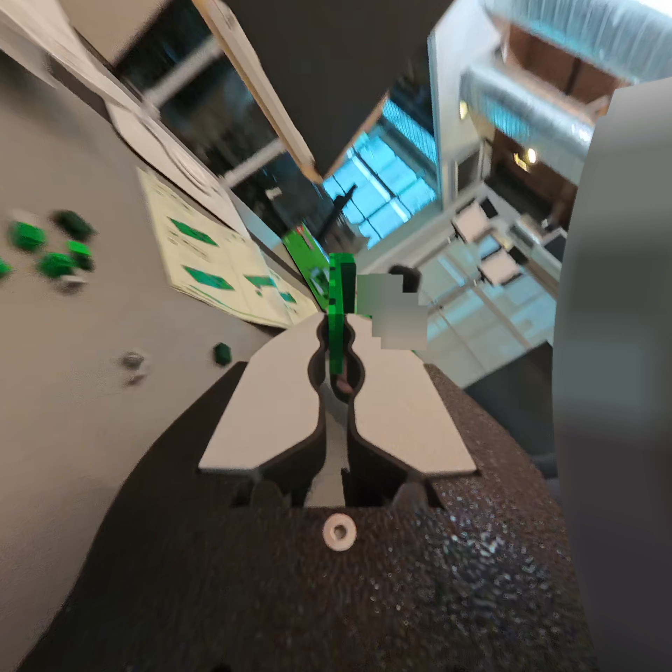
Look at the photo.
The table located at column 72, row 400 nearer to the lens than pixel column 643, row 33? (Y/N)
Y
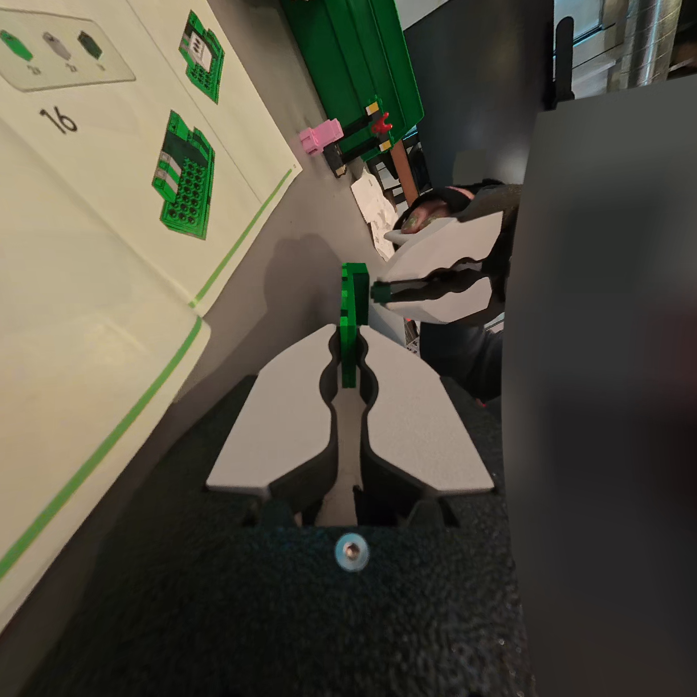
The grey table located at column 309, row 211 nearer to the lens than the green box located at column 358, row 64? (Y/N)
Y
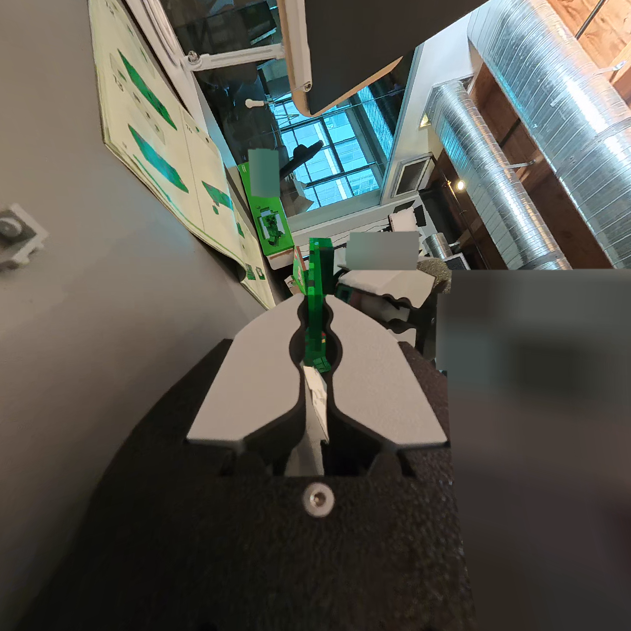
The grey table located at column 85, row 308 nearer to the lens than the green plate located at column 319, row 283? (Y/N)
Y
